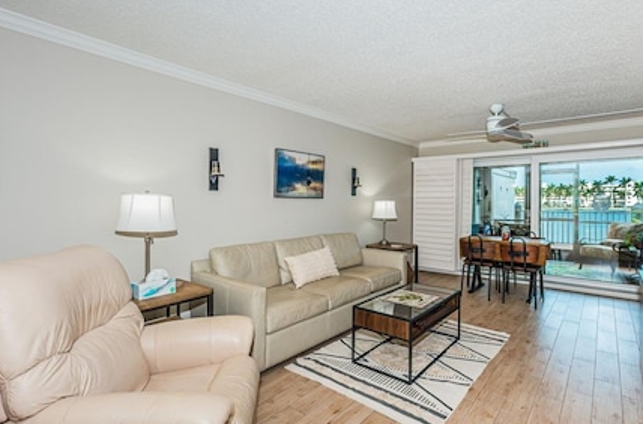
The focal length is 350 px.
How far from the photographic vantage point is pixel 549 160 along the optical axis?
5.11 metres

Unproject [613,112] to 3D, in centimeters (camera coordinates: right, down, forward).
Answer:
(370, -127, 413)

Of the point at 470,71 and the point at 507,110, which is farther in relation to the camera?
the point at 507,110

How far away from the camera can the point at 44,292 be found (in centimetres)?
150

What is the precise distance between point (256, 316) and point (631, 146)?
5264mm

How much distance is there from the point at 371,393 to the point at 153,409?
5.25 feet

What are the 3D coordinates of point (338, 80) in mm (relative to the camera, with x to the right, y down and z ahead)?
(184, -1293, 3368)

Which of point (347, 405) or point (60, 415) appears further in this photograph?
point (347, 405)

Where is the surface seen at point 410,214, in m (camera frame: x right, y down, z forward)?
(1.75, 0.02, 6.63)

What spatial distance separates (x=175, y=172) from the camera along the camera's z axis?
3211mm

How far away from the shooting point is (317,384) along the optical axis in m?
2.62

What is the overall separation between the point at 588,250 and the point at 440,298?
3.57 meters

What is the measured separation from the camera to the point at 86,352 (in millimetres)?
1582

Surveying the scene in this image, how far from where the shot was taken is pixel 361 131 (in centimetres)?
531

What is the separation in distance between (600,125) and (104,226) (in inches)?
242

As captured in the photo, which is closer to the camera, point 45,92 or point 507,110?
point 45,92

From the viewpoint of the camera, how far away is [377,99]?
3.97 m

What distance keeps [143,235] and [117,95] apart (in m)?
1.17

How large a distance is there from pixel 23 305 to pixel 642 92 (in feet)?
16.8

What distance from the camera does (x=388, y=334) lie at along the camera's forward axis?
2658 millimetres

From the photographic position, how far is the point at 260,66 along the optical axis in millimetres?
3082

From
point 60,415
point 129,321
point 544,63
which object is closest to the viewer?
point 60,415

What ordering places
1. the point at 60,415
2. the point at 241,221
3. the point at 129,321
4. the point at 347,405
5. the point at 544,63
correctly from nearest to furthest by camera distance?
1. the point at 60,415
2. the point at 129,321
3. the point at 347,405
4. the point at 544,63
5. the point at 241,221
